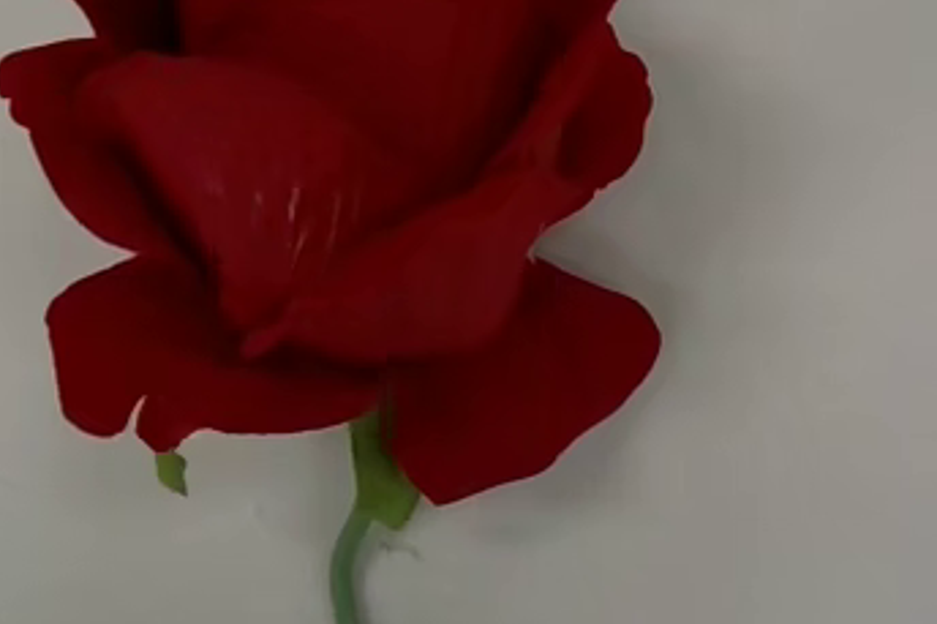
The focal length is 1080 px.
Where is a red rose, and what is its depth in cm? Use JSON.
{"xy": [325, 145], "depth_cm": 12.5}
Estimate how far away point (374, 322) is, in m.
0.141
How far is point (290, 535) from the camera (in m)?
0.212
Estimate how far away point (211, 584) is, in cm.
21.8
